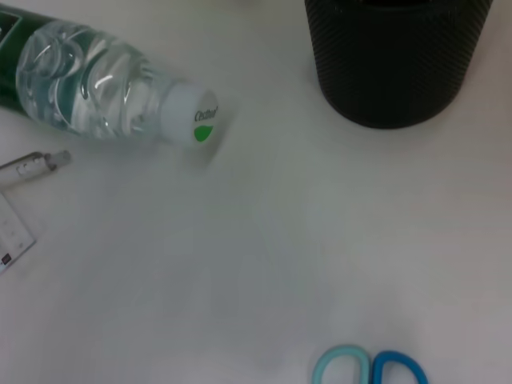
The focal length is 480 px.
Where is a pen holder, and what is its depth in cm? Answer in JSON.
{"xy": [394, 58], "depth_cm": 19.5}
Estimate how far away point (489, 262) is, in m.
0.230
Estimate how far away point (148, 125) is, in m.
0.249
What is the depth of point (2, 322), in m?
0.272
